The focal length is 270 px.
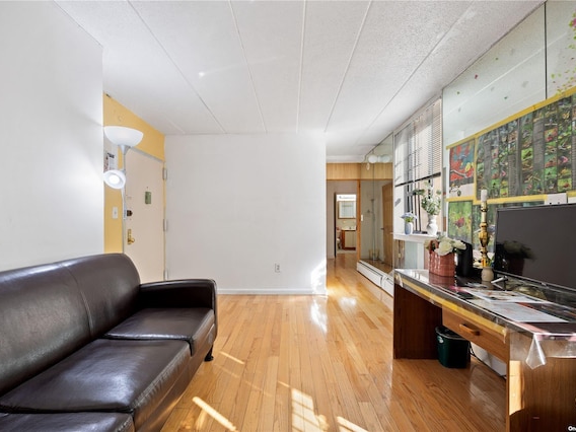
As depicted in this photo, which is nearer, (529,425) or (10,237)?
(529,425)

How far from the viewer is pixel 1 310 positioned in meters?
1.08

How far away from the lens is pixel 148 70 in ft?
7.86

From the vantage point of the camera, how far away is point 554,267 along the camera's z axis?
4.88 feet

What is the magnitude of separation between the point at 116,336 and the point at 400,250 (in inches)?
147

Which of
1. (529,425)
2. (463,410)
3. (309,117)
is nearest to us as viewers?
(529,425)

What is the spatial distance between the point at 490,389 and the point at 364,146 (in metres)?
4.26

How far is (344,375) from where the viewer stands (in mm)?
2020

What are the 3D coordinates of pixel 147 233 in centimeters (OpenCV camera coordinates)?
(-188, 24, 359)

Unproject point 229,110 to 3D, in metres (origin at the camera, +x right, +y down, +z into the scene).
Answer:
(-0.72, -1.29, 3.31)

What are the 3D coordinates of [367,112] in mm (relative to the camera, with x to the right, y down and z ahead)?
(1003, -1320, 3500)

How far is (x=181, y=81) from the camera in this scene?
261cm

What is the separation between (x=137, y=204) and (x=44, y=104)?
1.84m

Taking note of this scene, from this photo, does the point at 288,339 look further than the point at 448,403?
Yes

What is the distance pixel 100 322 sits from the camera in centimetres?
164

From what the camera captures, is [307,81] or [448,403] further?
[307,81]

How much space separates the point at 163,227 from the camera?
4148 millimetres

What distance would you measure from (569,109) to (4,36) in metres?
3.08

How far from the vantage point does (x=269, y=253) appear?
423cm

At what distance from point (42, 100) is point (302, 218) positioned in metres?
3.23

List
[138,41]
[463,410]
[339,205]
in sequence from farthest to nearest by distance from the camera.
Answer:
[339,205], [138,41], [463,410]

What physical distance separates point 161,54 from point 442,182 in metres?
2.85

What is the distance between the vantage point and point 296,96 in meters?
3.00
